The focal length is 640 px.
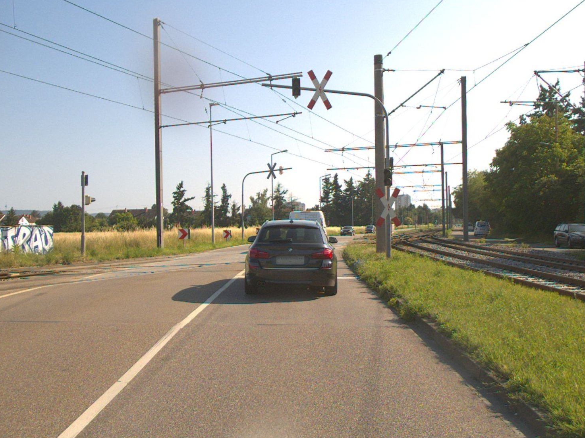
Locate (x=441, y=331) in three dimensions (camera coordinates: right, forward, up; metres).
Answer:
(1.87, 8.08, -1.35)

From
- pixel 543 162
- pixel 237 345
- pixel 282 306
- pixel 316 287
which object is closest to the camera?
pixel 237 345

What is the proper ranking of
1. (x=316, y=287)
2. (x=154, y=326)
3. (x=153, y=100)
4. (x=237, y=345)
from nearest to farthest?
(x=237, y=345), (x=154, y=326), (x=316, y=287), (x=153, y=100)

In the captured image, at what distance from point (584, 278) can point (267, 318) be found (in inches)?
391

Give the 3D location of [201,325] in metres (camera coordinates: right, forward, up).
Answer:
(-1.30, 9.09, -1.44)

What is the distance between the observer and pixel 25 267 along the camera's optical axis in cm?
2136

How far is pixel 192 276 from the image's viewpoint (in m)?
16.8

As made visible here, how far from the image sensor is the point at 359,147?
52.9 m

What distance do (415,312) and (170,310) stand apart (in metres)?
3.92

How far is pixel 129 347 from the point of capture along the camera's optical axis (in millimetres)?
7443

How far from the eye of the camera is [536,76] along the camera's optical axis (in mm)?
24447

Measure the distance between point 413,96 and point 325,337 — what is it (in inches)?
712

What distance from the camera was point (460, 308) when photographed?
29.4 feet

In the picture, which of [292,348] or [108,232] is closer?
[292,348]

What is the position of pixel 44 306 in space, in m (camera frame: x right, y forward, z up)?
(-4.16, 10.76, -1.40)

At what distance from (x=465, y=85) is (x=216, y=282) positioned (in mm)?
40533

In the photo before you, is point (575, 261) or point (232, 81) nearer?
point (575, 261)

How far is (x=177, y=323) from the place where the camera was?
9.20 m

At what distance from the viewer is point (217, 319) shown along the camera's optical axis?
9.64 m

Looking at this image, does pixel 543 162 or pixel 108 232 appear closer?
pixel 108 232

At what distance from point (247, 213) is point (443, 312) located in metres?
43.1

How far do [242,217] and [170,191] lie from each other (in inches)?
739

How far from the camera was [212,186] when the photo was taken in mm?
40753
